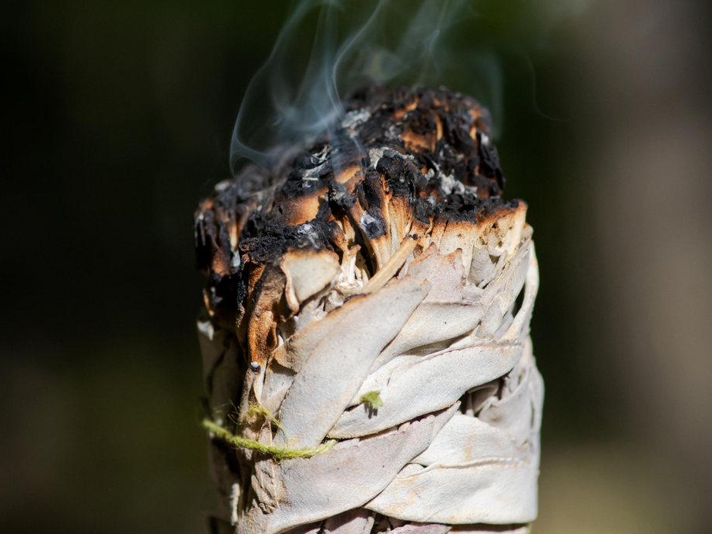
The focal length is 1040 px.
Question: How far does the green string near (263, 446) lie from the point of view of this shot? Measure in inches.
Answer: About 4.3 inches

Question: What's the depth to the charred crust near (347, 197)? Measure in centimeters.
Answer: About 11.2 centimeters

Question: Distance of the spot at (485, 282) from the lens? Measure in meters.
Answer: About 0.115 meters

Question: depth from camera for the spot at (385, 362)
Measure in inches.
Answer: About 4.3 inches

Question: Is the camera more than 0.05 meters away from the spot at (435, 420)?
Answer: Yes

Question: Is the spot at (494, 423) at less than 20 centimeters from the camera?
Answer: Yes

